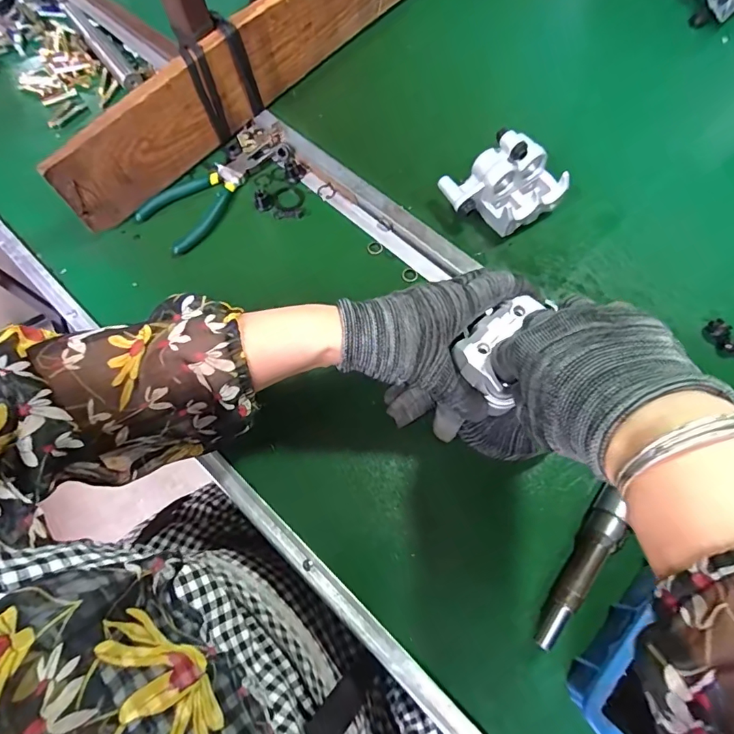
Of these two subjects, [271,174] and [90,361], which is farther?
[271,174]

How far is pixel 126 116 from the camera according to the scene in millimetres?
409

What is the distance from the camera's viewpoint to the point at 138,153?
441mm

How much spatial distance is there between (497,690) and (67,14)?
884mm

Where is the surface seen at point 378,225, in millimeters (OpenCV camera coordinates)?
(12, -145, 472)

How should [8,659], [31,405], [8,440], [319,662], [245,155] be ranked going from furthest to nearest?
1. [245,155]
2. [319,662]
3. [31,405]
4. [8,440]
5. [8,659]

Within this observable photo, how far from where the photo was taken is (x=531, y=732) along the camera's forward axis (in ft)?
1.076

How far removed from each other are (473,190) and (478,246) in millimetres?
53

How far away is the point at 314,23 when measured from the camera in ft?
1.651

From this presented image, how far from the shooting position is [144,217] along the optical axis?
478mm

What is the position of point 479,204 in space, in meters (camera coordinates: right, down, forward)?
(0.109, -0.156, 0.445)

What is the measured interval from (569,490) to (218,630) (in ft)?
0.921

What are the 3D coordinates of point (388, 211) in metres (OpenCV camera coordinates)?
(0.022, -0.158, 0.470)

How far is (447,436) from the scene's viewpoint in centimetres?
37.7

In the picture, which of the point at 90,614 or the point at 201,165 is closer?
the point at 90,614

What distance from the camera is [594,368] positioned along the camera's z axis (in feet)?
0.734

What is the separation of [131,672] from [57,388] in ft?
0.556

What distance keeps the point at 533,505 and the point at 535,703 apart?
0.137 metres

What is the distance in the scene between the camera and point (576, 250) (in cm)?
45.1

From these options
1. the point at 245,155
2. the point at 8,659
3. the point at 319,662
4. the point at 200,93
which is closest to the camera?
the point at 8,659

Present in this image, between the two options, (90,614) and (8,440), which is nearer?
(90,614)

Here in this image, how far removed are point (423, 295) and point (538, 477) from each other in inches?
7.29

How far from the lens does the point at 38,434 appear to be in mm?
257
